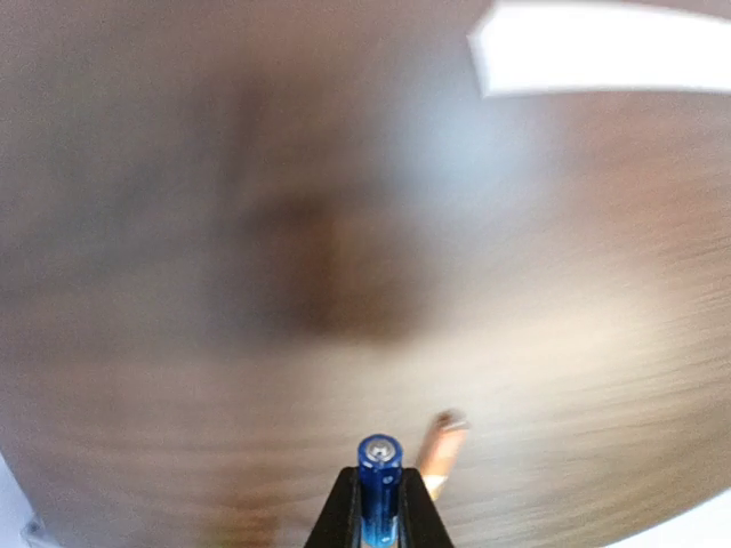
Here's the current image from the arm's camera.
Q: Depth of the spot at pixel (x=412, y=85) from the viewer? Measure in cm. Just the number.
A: 13.7
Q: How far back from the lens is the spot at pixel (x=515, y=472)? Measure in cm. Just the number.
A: 17.1
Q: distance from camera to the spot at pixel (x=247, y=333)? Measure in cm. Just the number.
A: 16.0
